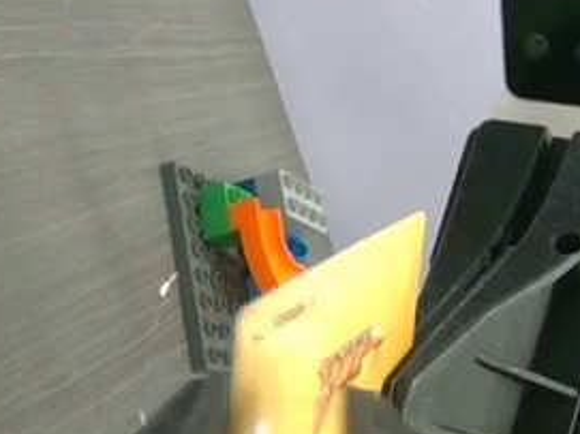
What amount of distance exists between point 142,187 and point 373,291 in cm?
35.8

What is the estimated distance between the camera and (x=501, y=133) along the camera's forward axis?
0.294 m

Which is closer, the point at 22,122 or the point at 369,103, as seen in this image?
the point at 22,122

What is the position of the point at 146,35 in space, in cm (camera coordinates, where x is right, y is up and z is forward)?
(-9.1, 11.5, 59.9)

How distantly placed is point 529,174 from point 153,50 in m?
0.369

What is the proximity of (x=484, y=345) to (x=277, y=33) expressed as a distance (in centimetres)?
60.7

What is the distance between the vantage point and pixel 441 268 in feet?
0.841

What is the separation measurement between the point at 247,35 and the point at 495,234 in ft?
1.722

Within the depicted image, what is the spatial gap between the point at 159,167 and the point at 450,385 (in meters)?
0.358

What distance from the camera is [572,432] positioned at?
0.849 ft

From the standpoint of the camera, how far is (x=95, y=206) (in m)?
0.484

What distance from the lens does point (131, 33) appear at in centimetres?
57.9

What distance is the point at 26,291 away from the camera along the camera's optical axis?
413 millimetres

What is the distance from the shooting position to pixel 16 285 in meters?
0.408

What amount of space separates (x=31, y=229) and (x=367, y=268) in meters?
0.276

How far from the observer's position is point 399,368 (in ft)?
0.711

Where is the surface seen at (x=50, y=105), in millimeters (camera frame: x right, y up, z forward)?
(-122, 56, 475)

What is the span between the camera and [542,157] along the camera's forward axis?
0.290 meters

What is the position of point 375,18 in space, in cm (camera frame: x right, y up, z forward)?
(7.2, 16.5, 78.7)
